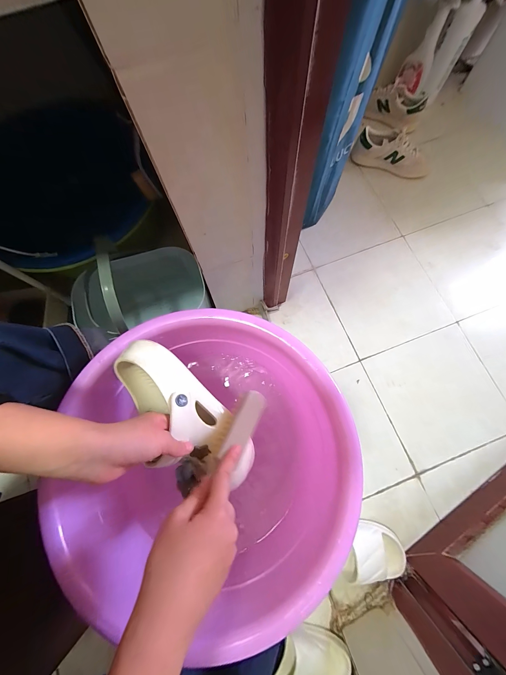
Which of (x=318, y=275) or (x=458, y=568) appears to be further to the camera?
(x=318, y=275)

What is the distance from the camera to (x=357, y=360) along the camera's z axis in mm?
692

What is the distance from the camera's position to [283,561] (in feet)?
1.14

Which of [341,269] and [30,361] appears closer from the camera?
[30,361]

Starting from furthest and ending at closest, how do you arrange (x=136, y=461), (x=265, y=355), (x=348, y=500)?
(x=265, y=355), (x=348, y=500), (x=136, y=461)

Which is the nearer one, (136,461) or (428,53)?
(136,461)

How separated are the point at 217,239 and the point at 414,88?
1071 millimetres

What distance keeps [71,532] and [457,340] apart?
909 mm

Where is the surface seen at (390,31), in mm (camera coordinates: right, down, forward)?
(215, -476, 396)

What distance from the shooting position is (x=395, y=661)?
1.467 feet

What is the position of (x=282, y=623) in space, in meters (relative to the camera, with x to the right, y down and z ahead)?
(0.034, 0.323, 0.288)

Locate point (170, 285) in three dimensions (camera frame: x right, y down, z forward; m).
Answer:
(-0.225, -0.145, 0.703)

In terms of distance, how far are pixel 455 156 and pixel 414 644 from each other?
4.333 ft

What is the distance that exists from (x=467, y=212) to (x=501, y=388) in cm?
55.4

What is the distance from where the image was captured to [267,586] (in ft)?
1.07

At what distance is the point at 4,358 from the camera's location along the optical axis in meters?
0.30

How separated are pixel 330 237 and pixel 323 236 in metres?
0.02

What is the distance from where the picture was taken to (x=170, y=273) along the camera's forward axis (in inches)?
26.41

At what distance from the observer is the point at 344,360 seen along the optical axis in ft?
2.28

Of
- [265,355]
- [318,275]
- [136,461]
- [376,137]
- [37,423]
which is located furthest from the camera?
[376,137]

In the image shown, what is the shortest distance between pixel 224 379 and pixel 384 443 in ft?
1.45

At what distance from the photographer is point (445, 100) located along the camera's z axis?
95.0 centimetres

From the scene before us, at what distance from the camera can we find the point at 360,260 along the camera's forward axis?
77.1cm
